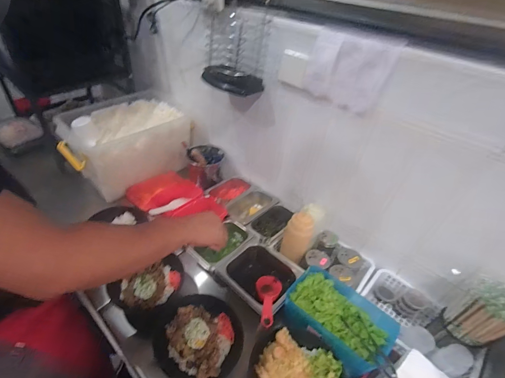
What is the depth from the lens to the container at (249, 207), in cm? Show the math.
Edge pixels: (230, 219), (266, 193)
Physical span across the view: about 14.3 cm
Span in the image = sqrt((266 - 230)^2 + (219 - 193)^2) = 44 px
Focal length: about 280 px
Depth = focal length * physical span / span in the image = 280 * 14.3 / 44 = 91.0 cm
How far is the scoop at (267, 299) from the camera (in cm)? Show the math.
Edge pixels: (268, 275), (268, 327)
Physical span across the view: about 12.6 cm
Span in the image = 327 - 275 = 52 px
Depth = focal length * physical span / span in the image = 280 * 12.6 / 52 = 67.8 cm
